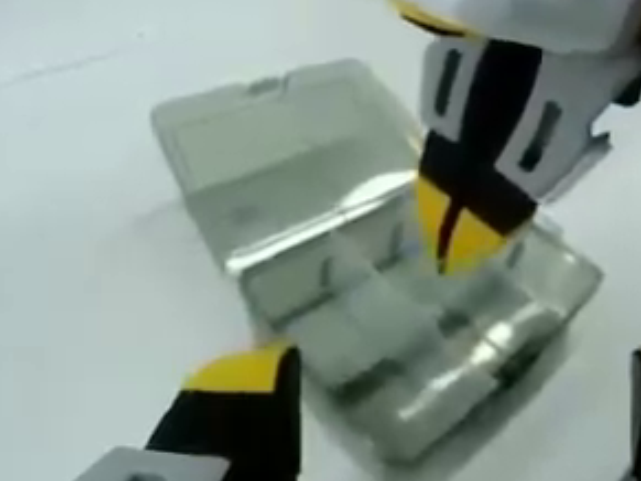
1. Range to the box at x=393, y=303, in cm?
About 27.3 cm from the camera.
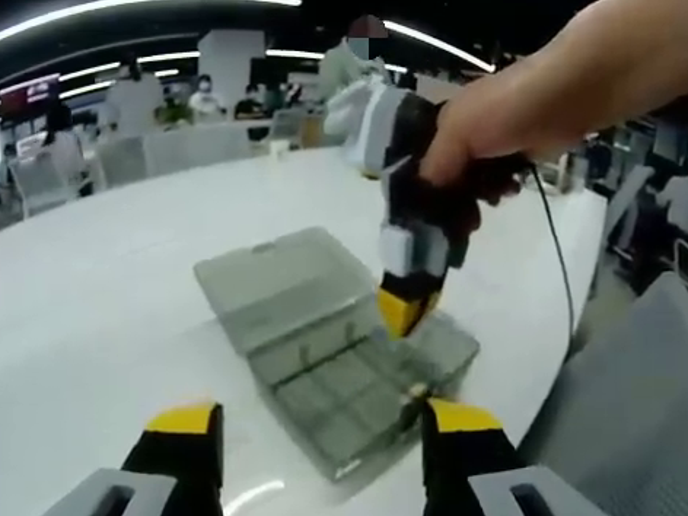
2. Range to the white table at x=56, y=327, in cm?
About 26.9 cm from the camera.
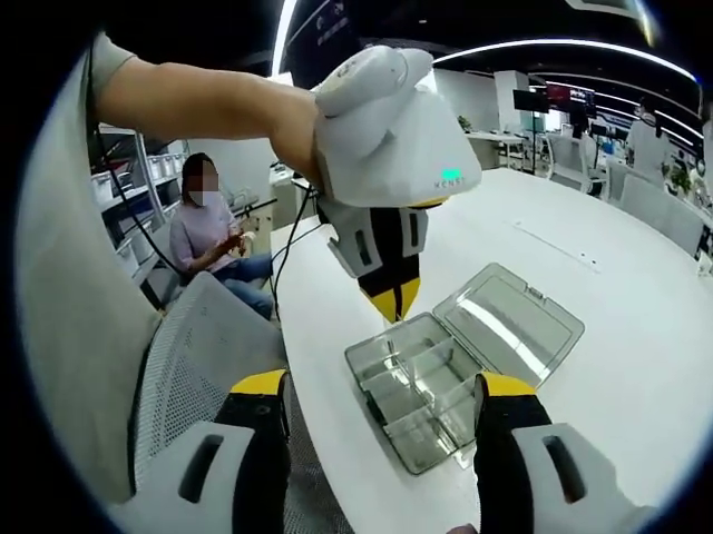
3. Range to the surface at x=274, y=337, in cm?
About 35.1 cm from the camera.
